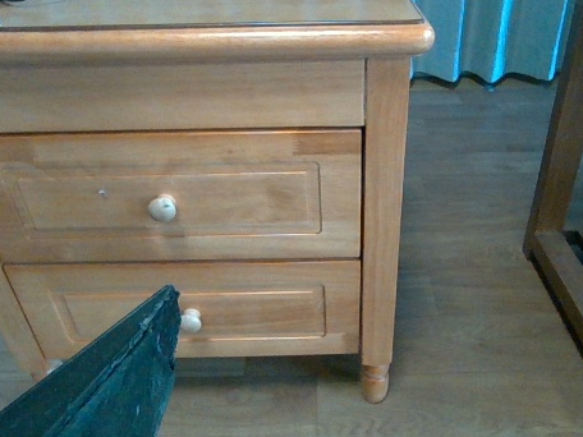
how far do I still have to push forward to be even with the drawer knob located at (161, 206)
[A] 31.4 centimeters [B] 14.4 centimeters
[A] 31.4 centimeters
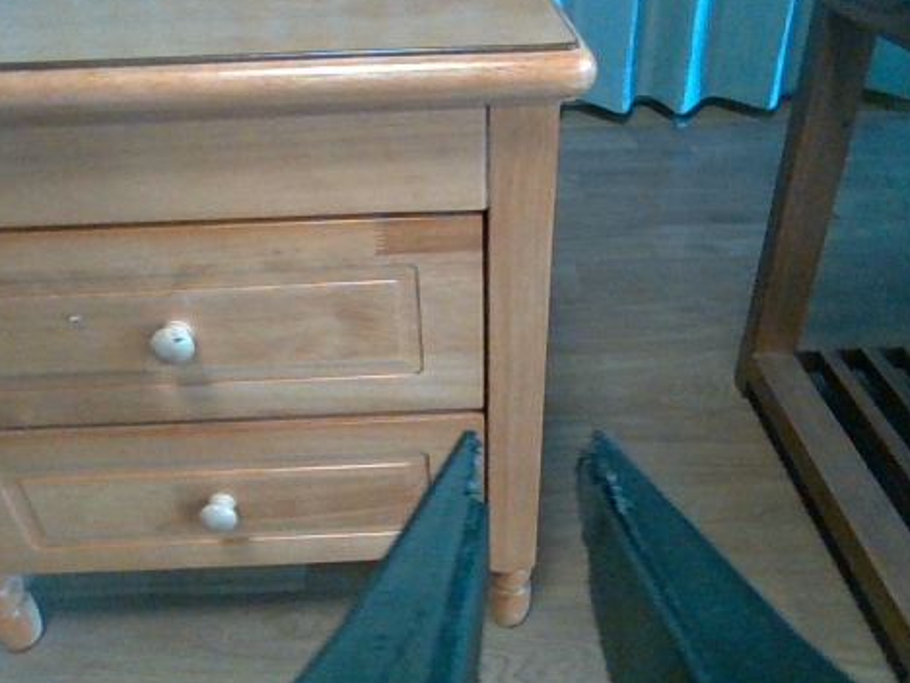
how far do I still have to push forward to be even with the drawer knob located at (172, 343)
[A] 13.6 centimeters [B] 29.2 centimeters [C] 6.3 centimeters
[B] 29.2 centimeters
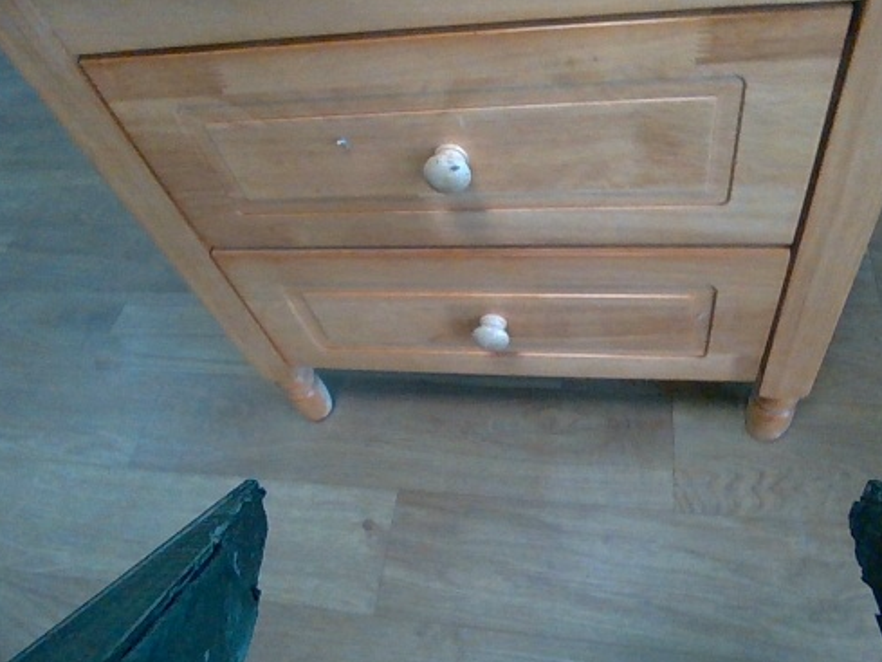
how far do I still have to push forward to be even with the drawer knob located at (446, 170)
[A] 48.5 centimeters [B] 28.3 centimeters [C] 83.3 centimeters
[B] 28.3 centimeters
